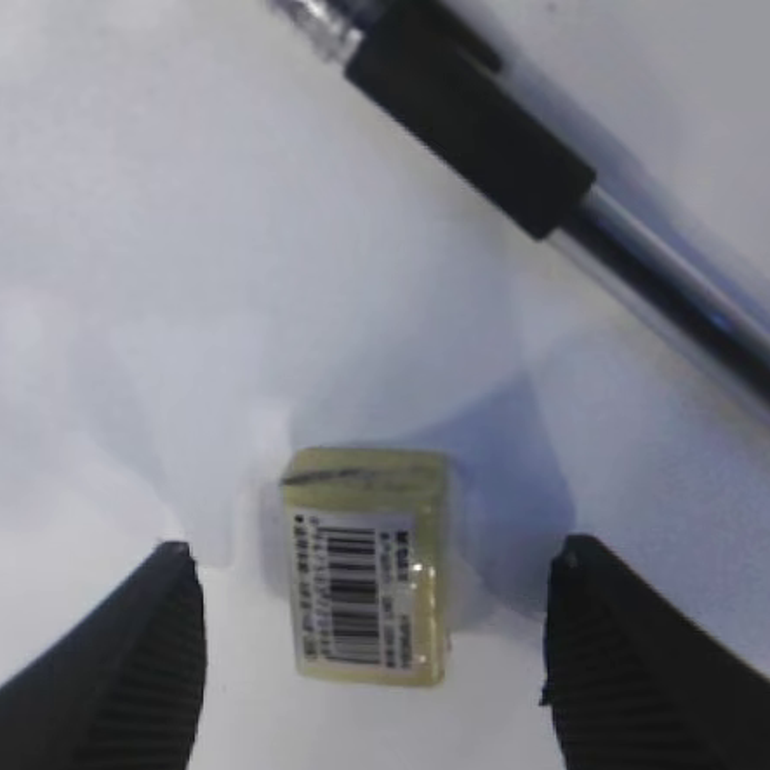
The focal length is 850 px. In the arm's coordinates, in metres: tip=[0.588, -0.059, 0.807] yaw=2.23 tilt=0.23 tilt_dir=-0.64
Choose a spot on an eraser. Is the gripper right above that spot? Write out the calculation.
Eraser: at (362, 564)
Spot straight below the gripper: (369, 563)
Gap right in the picture: about -0.001 m
Gap up in the picture: about 0.001 m
Picture right, in the arm's axes = (cos(yaw), sin(yaw)) = (cos(2.23), sin(2.23)) = (-0.612, 0.790)
Picture up, in the arm's axes = (-sin(yaw), cos(yaw)) = (-0.790, -0.612)
Move = gap right * picture right + gap up * picture up = -0.001 * (-0.612, 0.790) + 0.001 * (-0.790, -0.612) = (0.000, -0.001) m
New position = tip + move = (0.588, -0.059) + (0.000, -0.001) = (0.588, -0.060) m
Distance to move = sqrt(0.000^2 + (-0.001)^2) = 0.001 m
Lined up (within 0.02 m)? 0.001 < 0.02, so yes
